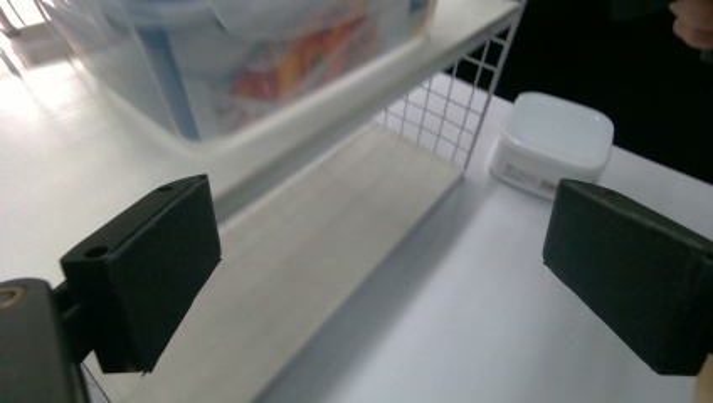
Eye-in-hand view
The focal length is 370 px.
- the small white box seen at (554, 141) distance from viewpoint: 398 millimeters
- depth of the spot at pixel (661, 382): 296 millimeters
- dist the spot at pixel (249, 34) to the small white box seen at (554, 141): 366 millimeters
